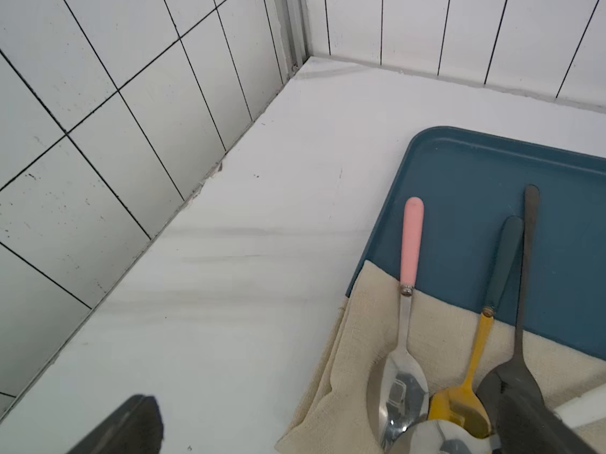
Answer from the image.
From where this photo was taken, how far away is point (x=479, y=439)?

Around 76 millimetres

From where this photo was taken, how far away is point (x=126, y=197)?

Around 398 millimetres

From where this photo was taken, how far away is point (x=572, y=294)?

Around 264 millimetres

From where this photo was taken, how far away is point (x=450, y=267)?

Around 283 millimetres

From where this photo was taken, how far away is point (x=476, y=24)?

Around 399 millimetres

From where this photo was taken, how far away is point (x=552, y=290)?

Around 266 millimetres

